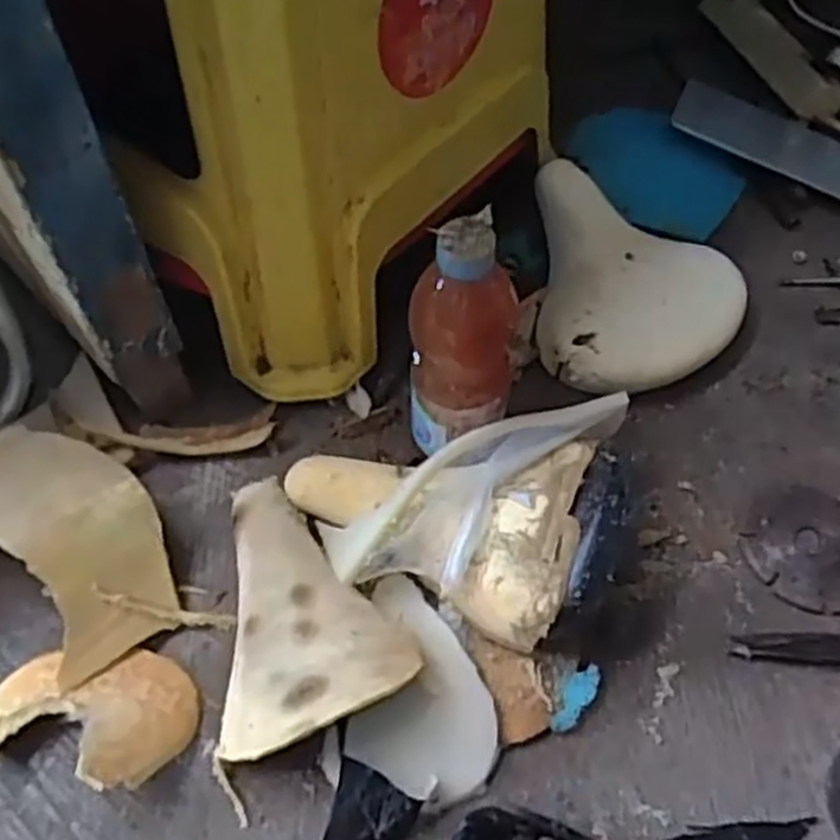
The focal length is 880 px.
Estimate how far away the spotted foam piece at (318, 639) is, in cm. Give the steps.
Edges: (272, 477), (272, 754)
Physical size ≈ 17.6 cm
Size in the image = 754 - 477 = 277 px
Depth = focal length × physical size / size in the image = 880 × 17.6 / 277 = 55.9 cm
